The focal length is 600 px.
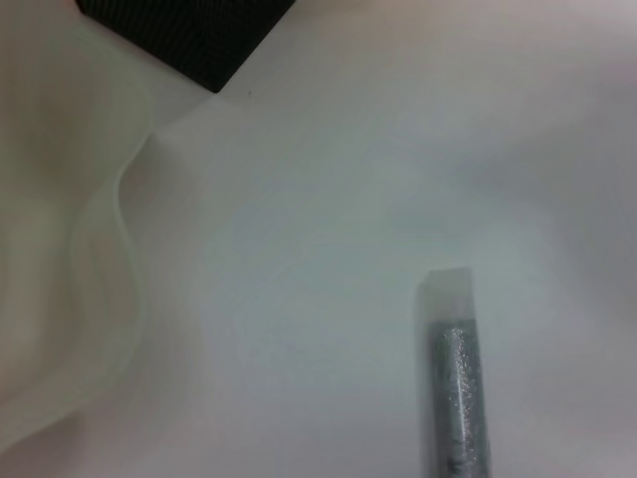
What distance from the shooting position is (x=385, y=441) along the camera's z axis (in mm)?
200

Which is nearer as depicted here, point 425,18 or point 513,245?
point 513,245

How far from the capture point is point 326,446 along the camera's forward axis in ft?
0.654

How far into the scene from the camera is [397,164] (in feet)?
0.777

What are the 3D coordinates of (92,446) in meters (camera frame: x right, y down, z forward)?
(-0.071, 0.066, 0.198)

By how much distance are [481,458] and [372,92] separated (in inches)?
5.67

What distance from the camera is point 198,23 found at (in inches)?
8.14

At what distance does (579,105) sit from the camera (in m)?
0.247

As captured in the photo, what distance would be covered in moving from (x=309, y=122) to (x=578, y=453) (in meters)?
0.153

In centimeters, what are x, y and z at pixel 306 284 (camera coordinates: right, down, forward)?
(-0.2, 1.5, 21.9)

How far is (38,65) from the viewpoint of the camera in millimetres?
203

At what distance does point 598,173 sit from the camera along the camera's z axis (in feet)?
0.776

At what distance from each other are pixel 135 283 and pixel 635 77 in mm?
217

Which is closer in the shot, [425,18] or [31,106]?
[31,106]

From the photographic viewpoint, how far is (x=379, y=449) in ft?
0.654

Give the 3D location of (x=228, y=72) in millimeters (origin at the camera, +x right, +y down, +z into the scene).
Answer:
(-34, -68, 245)

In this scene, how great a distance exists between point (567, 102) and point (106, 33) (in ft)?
0.631

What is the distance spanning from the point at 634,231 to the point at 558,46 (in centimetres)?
8.5

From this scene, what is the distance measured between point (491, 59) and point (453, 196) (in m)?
0.066

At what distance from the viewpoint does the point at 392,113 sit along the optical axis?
24.5 centimetres

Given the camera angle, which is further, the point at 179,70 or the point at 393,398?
the point at 179,70
